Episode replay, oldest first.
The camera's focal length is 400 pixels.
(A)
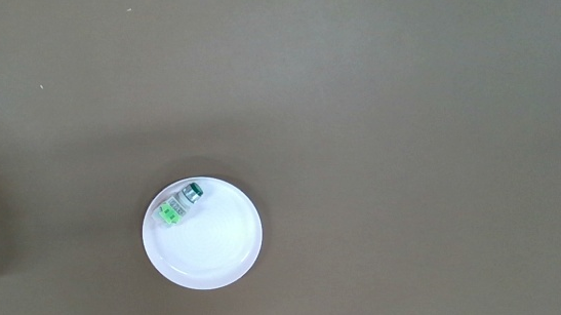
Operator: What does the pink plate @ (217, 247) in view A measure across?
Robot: approximately 0.185 metres
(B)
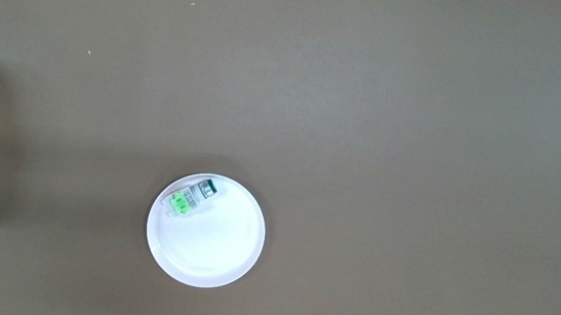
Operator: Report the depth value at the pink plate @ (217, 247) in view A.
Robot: approximately 0.634 metres
